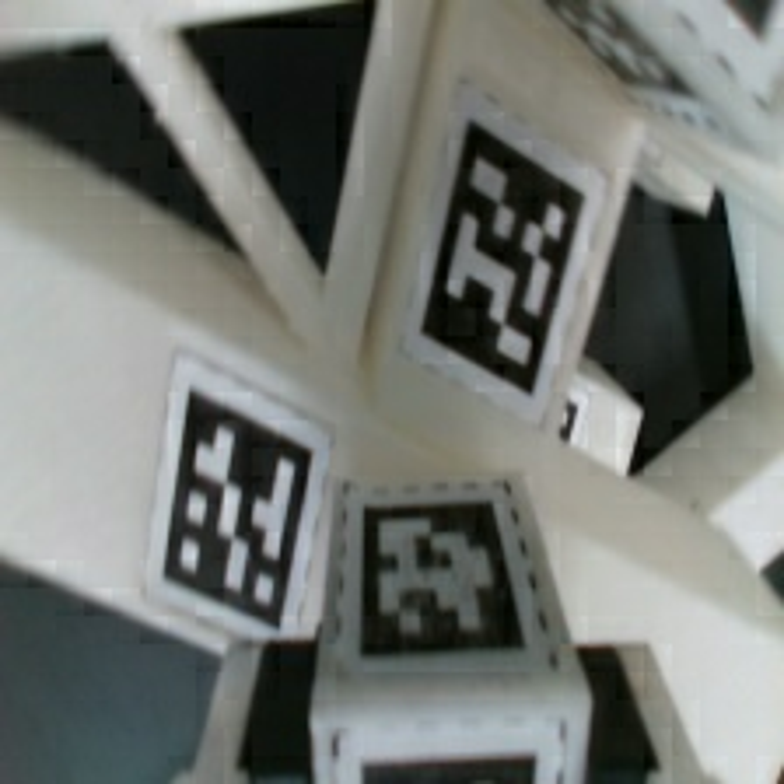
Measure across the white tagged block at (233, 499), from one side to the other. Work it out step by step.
Actual size: about 2.6 cm
Opposite edges: (160, 489), (316, 511)
Size in the image = sqrt((316 - 160)^2 + (511 - 489)^2) = 158 px
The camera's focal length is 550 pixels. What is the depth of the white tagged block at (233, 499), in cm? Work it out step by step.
Depth = focal length * actual size / size in the image = 550 * 2.6 / 158 = 9.1 cm
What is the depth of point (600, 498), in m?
0.116
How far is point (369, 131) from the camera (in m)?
0.093
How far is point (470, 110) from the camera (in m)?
0.086
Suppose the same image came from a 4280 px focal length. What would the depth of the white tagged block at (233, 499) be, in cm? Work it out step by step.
Depth = focal length * actual size / size in the image = 4280 * 2.6 / 158 = 70.4 cm
